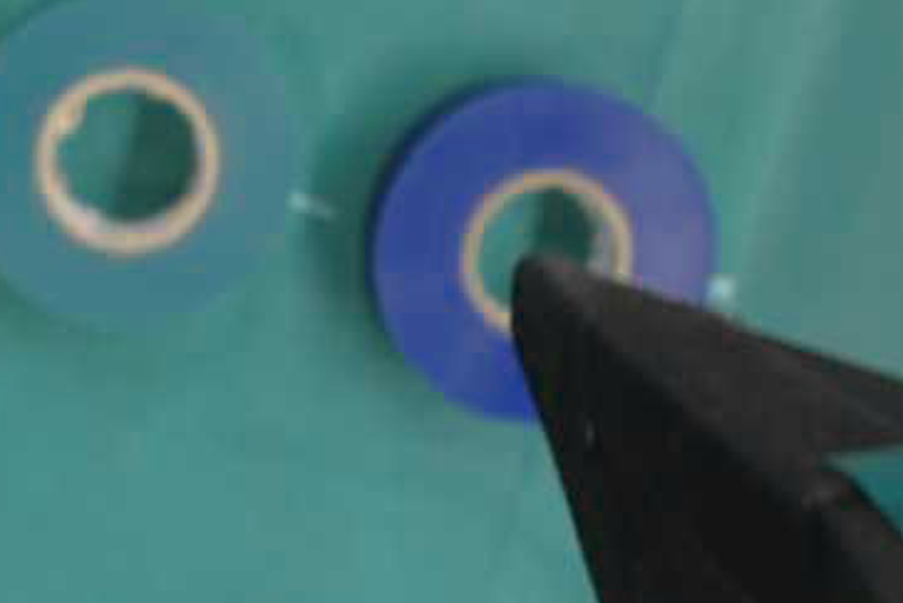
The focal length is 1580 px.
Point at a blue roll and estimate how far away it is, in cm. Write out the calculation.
Location: (105, 271)
Opposite edges: (74, 1), (178, 314)
Apparent size = √((178 - 74)² + (314 - 1)²) = 330 px
Physical size ≈ 7.0 cm
Depth = focal length · physical size / apparent size = 1580 · 7.0 / 330 = 33.5 cm
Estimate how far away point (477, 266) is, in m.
0.360
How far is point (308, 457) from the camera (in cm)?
36.5
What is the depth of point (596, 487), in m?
0.137
